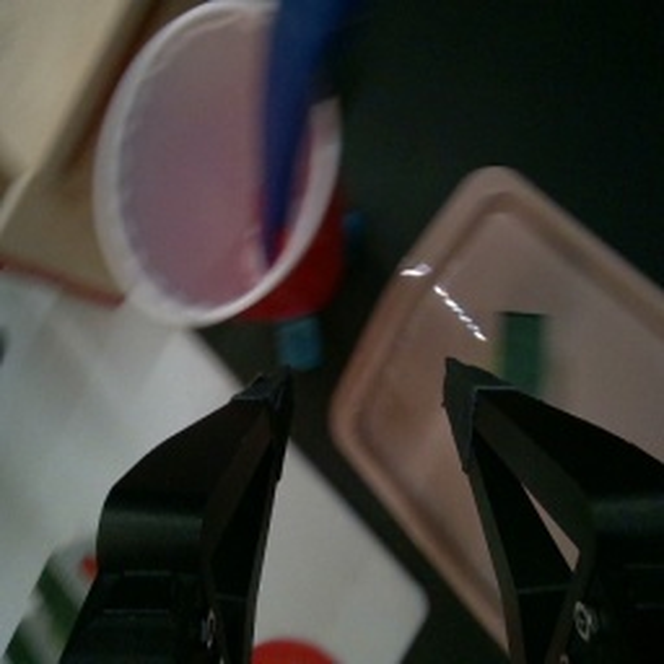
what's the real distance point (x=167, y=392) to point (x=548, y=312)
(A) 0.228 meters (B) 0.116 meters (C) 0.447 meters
A
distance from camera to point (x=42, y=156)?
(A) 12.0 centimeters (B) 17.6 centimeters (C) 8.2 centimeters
B
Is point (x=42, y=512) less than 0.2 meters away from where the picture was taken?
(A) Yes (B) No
B
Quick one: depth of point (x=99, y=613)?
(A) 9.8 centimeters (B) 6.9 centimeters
B
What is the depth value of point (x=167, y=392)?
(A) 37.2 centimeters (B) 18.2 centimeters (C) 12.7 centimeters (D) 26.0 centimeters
D
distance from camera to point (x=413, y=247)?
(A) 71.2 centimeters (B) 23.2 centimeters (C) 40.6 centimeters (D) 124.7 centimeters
B
